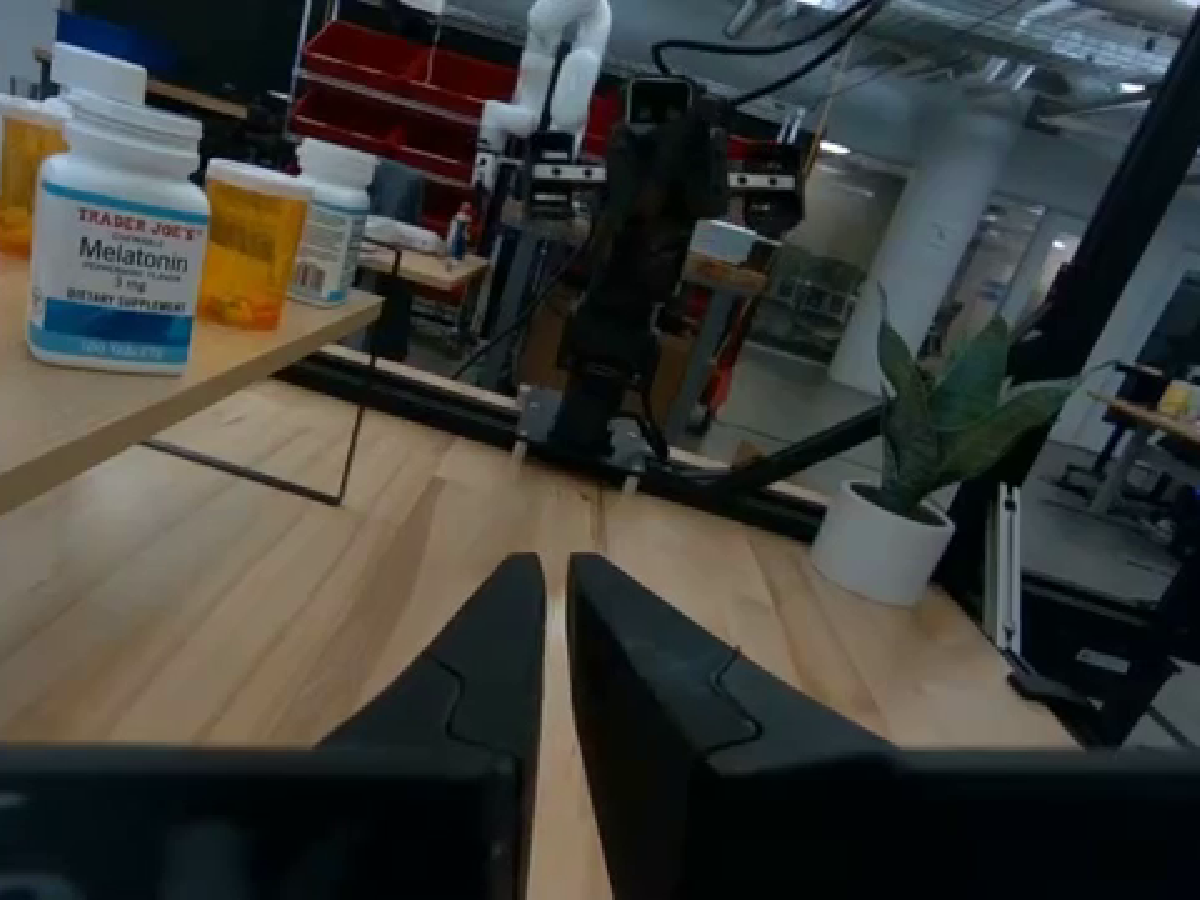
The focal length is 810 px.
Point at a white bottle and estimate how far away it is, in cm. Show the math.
Position in the image: (123, 211)
Edges: (107, 367), (133, 106)
Apparent span = √((133 − 107)² + (367 − 106)²) = 262 px
Actual span ≈ 7.9 cm
Depth = focal length × actual span ÷ apparent span = 810 × 7.9 ÷ 262 = 24.4 cm
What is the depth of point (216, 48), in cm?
481.8
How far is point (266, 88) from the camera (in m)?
4.880
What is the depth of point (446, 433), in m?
0.759
